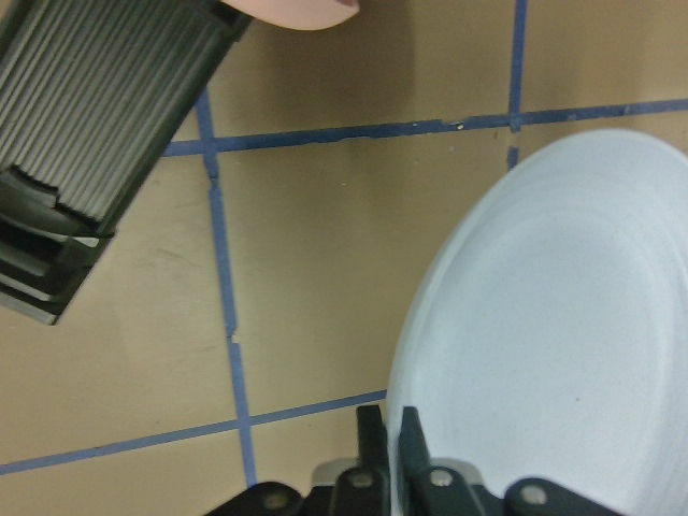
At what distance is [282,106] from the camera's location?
1.164 feet

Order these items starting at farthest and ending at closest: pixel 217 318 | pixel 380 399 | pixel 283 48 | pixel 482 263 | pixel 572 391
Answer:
pixel 380 399 > pixel 217 318 > pixel 283 48 > pixel 572 391 > pixel 482 263

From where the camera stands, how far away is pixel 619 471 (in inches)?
8.67

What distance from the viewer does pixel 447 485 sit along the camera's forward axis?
0.363 ft

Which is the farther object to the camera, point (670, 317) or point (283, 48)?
point (283, 48)

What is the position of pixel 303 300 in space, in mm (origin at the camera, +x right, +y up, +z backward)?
(-36, -33, -410)

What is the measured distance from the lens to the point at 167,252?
1.212 ft

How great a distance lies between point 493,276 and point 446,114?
23.5 cm

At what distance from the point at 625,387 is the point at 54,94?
35.3 cm

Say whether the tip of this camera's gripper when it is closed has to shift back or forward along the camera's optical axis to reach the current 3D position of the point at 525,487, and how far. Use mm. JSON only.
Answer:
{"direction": "back", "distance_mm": 53}

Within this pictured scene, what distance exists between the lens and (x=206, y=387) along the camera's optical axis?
1.361 feet

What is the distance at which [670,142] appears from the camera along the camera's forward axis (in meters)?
0.447

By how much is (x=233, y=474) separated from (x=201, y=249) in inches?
8.51

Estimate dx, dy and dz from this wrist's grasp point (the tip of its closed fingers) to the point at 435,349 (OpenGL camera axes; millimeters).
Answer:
(19, 26, -14)

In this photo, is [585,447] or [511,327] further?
[585,447]

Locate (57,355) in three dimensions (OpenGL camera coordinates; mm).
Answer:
(-218, -72, -375)

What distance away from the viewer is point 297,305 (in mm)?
410

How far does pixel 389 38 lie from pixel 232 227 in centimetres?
17.9

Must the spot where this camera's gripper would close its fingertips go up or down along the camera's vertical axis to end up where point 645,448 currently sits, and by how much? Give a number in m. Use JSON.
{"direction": "down", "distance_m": 0.027}

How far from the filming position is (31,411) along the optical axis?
1.261 feet

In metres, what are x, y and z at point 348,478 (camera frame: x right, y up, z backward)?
(0.000, -0.050, -0.113)

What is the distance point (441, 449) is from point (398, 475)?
0.048 metres

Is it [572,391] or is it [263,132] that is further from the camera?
[263,132]

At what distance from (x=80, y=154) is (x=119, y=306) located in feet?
0.381

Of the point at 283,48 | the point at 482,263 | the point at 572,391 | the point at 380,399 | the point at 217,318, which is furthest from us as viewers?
the point at 380,399

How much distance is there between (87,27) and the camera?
0.298m

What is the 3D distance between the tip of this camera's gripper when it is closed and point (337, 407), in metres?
0.306
